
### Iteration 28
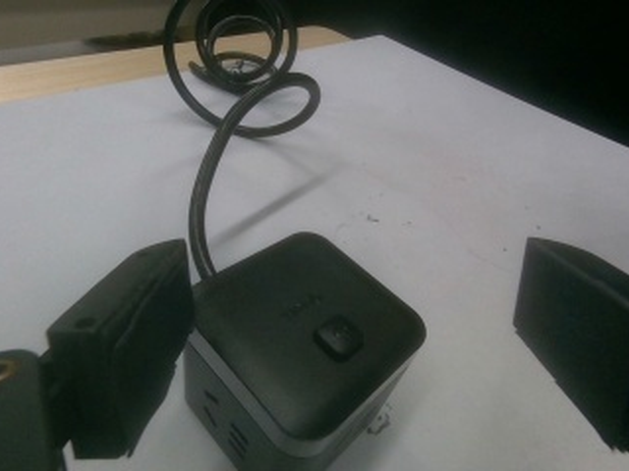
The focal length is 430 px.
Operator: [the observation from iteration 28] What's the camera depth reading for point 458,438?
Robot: 172mm
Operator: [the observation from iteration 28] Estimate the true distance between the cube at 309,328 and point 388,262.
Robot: 123mm

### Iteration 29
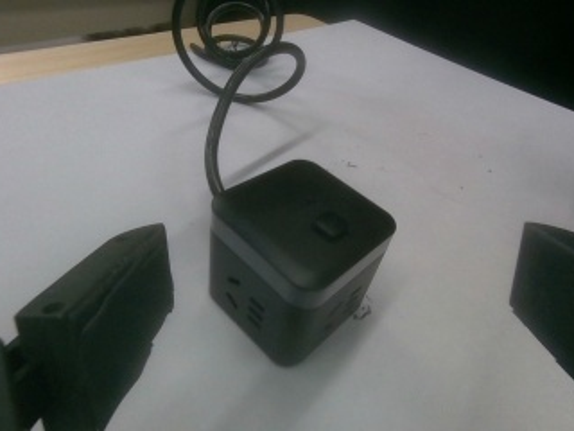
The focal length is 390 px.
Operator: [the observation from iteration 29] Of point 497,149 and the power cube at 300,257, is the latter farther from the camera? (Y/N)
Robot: N
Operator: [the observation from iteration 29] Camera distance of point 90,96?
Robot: 304mm
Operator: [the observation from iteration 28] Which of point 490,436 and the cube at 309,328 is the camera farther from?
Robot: point 490,436
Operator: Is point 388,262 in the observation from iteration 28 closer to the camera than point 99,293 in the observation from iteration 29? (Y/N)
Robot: N
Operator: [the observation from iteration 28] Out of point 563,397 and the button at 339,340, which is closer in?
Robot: the button at 339,340
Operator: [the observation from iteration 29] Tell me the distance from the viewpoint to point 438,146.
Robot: 335mm
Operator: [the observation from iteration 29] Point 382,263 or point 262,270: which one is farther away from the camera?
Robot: point 382,263
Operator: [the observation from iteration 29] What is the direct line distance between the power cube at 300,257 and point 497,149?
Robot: 293mm
